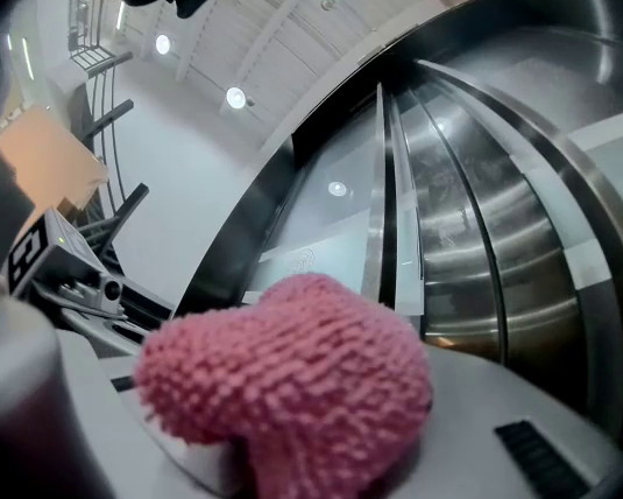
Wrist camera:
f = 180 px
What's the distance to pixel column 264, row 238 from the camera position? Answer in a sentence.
The camera is 0.92 m from pixel column 264, row 238.
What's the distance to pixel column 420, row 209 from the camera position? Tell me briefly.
0.27 m or so.
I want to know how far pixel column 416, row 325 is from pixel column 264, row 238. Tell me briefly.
Estimated: 0.83 m.
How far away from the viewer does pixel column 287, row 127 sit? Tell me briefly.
Close to 3.57 m.
